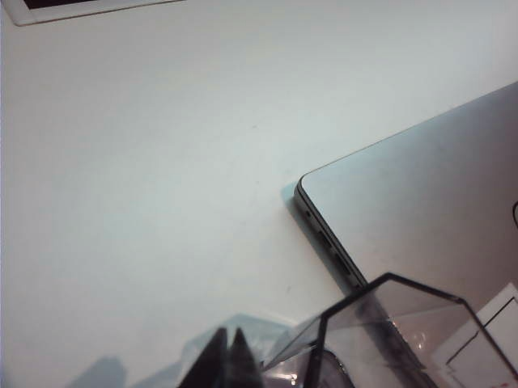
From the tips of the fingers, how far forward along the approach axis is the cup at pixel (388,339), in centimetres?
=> Looks like 9cm.
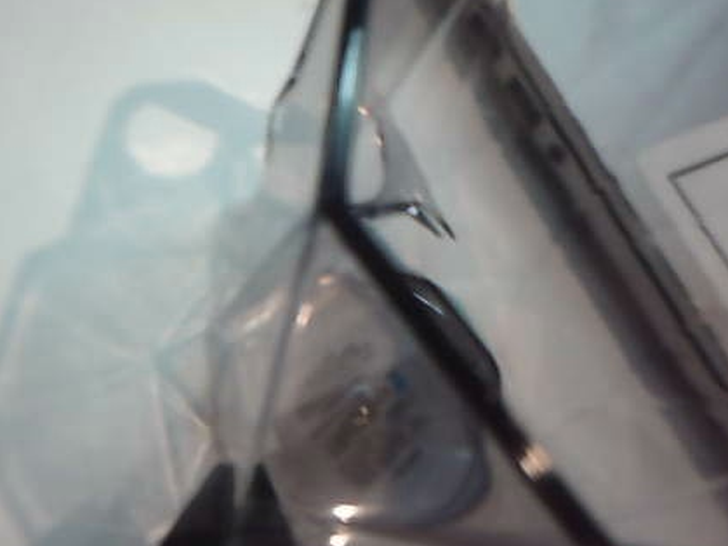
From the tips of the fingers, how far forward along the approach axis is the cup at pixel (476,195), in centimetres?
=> Looks like 10cm.
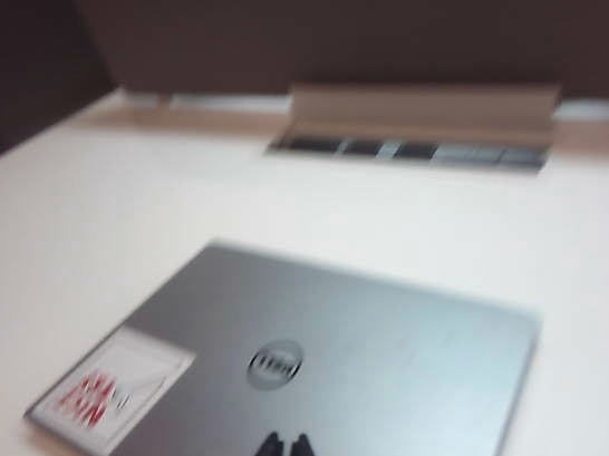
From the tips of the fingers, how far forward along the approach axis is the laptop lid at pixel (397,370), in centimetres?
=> Looks like 19cm.
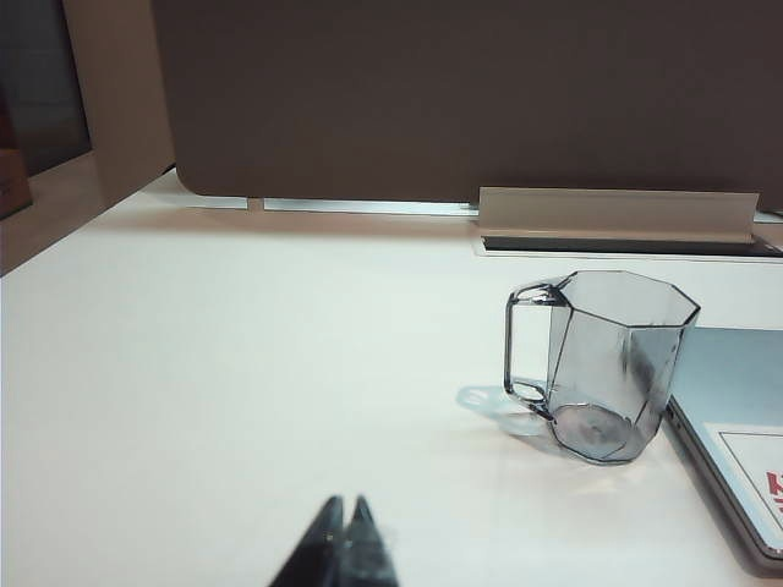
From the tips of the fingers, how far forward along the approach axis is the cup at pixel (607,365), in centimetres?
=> Looks like 19cm.
